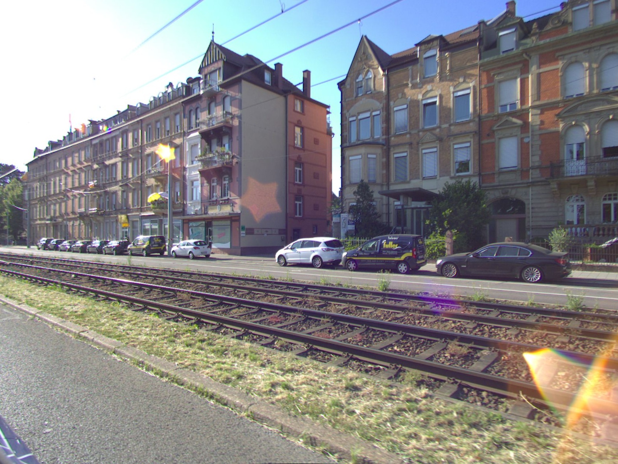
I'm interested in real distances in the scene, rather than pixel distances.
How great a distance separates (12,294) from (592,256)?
74.8 feet

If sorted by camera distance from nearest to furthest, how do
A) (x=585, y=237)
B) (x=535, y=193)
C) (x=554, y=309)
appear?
(x=554, y=309)
(x=585, y=237)
(x=535, y=193)

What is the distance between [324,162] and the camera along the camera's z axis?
41626 mm

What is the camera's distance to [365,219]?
26.7 meters

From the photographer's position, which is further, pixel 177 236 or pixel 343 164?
pixel 177 236

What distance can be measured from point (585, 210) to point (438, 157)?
1014 centimetres

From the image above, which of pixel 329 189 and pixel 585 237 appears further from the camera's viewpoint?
pixel 329 189

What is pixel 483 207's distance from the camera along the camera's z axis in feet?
75.4

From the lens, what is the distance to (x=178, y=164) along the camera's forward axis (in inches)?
1570

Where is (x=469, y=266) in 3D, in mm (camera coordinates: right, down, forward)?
(6612, 1402, 16120)

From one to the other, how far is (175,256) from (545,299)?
27.5m

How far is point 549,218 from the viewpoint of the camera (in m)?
23.4

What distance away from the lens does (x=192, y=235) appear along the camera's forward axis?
124 feet

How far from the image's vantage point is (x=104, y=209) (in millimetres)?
51362

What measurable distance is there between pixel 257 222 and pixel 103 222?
94.5 ft

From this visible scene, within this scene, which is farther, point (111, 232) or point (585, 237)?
point (111, 232)

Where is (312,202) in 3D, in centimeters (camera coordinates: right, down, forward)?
(30, -298, 3987)

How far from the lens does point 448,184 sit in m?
24.8

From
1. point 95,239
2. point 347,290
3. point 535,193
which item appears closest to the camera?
point 347,290

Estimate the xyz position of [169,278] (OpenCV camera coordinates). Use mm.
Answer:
(-5490, 1784, 15066)

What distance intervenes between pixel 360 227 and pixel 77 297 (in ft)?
69.3

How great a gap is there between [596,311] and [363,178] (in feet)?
76.7

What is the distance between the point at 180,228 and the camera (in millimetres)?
39109
